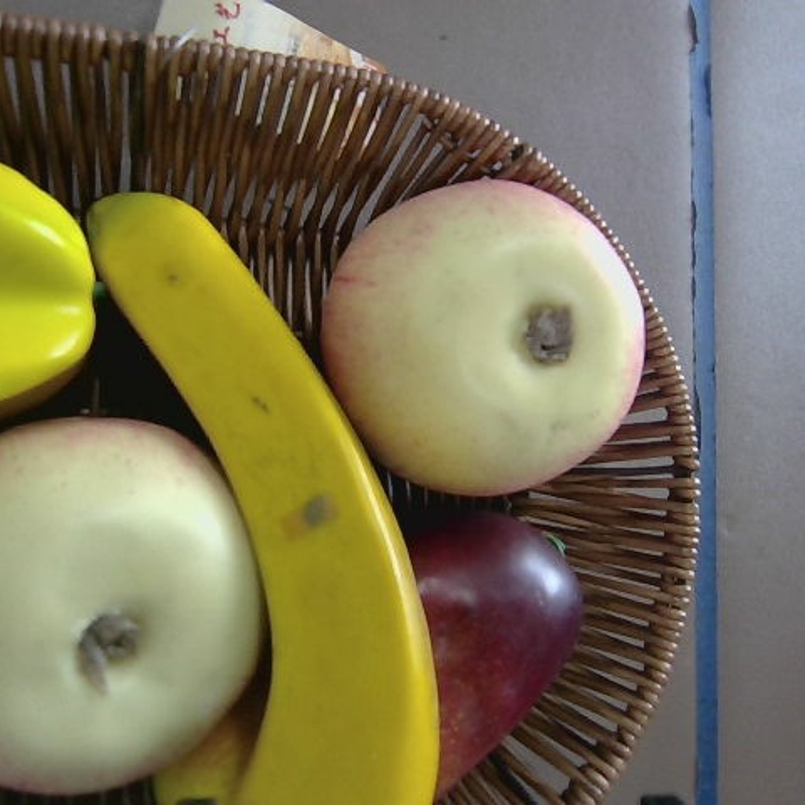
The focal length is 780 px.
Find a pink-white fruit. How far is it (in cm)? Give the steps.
Pixel: (483, 326)
Opposite edges: (415, 198), (553, 474)
Size in the image = √((553 − 415)² + (474 − 198)²) = 309 px
Physical size ≈ 7.5 cm
Distance from the camera = focal length × physical size ÷ size in the image = 780 × 7.5 ÷ 309 = 18.9 cm
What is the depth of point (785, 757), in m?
0.298
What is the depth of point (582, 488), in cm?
25.0
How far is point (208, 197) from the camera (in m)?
0.221
